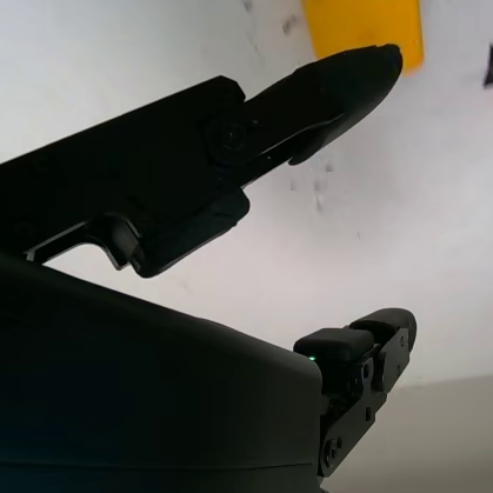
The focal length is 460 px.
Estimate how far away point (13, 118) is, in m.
0.276
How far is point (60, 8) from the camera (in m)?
0.227
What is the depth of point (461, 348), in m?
0.638
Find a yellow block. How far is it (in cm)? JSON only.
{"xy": [357, 5], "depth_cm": 18.8}
